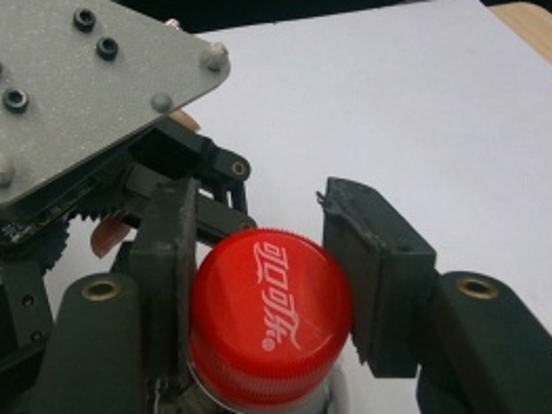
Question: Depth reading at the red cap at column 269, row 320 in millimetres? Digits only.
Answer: 95

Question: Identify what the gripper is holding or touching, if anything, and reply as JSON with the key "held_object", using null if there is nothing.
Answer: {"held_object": "bottle with a red cap"}

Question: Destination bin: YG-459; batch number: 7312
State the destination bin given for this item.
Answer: Bin YG-459

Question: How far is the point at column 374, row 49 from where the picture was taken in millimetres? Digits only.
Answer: 470

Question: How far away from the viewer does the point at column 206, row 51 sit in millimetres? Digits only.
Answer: 95

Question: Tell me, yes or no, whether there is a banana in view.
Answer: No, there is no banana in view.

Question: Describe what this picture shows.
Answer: A dark robotic gripper has its two jaws around a red bottle cap with white lettering, above a plain white surface, with a grey metal plate at the upper left.

